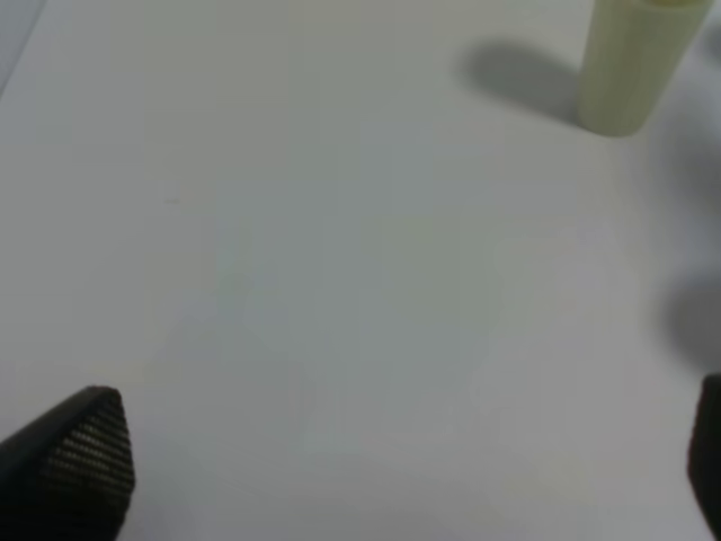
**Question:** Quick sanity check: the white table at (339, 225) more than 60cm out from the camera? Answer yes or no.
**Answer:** no

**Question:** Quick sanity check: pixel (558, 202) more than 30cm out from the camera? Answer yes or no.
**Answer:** yes

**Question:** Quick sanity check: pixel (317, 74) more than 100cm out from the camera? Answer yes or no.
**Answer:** no

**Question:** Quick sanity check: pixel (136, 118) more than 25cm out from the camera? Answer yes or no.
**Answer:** yes

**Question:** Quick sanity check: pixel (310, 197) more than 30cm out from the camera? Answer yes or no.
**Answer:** yes

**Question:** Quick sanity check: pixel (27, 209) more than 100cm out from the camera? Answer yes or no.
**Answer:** no

